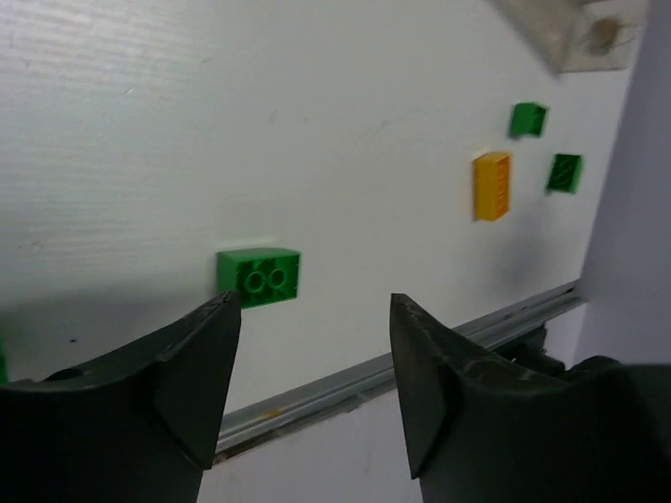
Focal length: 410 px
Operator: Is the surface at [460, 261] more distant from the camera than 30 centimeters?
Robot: Yes.
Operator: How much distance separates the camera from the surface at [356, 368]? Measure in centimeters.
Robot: 37.1 centimeters.
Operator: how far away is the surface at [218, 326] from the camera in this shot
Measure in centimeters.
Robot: 12.4 centimeters.
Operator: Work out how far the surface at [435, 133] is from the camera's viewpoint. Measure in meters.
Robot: 0.357 meters.
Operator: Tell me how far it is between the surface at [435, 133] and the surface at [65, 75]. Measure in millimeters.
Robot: 275 millimeters.
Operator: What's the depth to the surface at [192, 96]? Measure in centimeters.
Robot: 21.7 centimeters.
